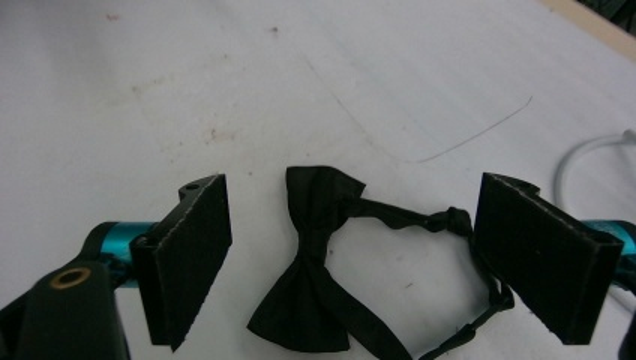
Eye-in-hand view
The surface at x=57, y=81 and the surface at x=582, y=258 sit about 30.7 cm from each other.
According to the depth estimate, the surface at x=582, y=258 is 6.4 cm from the camera.
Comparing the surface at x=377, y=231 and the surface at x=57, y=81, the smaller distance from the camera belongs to the surface at x=377, y=231.
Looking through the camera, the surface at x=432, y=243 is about 18.4 cm away.
